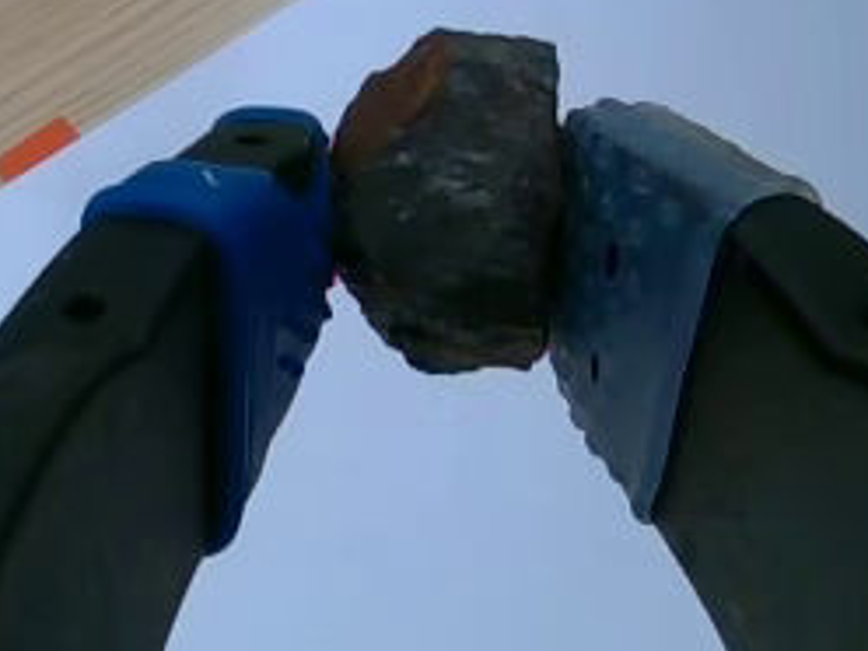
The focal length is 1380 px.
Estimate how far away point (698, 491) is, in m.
0.120
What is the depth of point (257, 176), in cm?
12.2
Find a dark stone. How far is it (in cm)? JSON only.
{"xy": [449, 145], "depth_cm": 13.8}
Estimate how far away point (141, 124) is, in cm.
31.4
